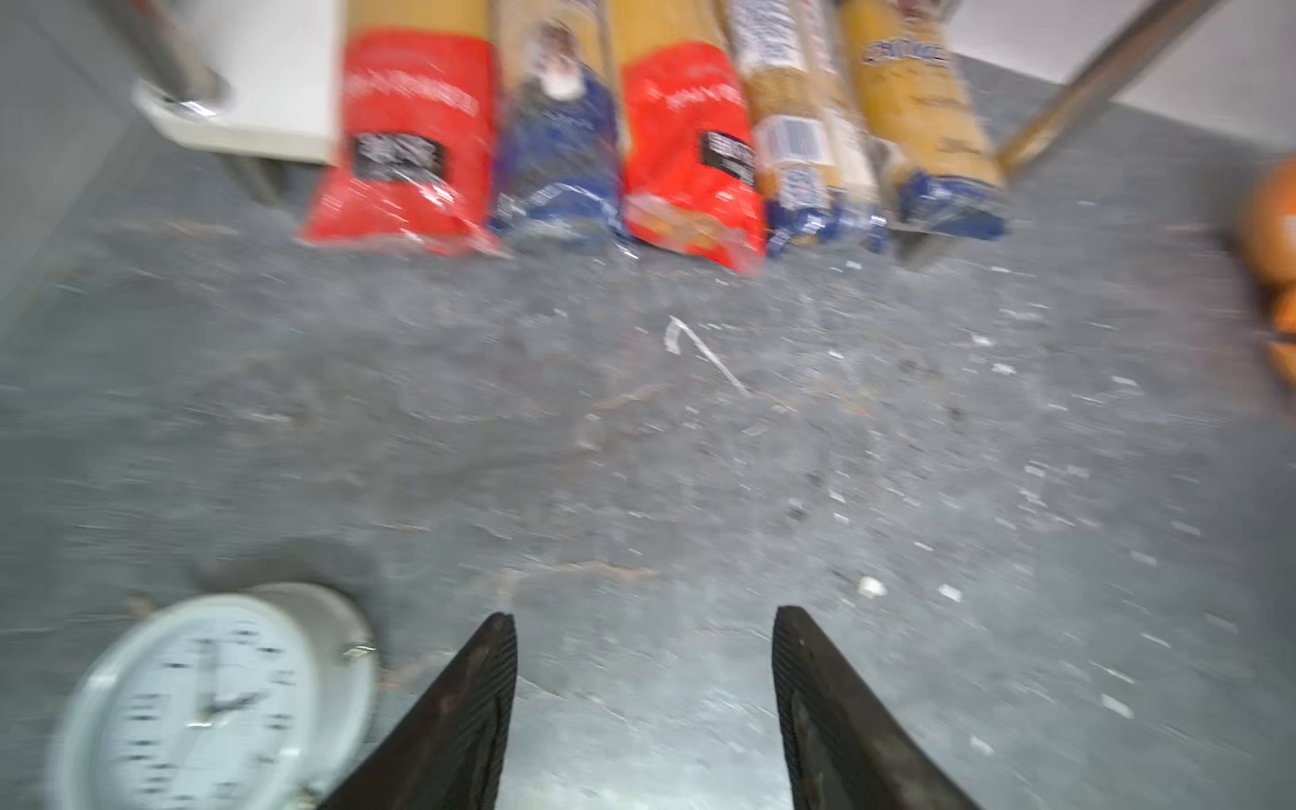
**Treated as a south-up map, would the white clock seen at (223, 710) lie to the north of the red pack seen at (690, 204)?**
Yes

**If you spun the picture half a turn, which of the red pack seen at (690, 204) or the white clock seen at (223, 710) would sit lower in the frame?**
The red pack

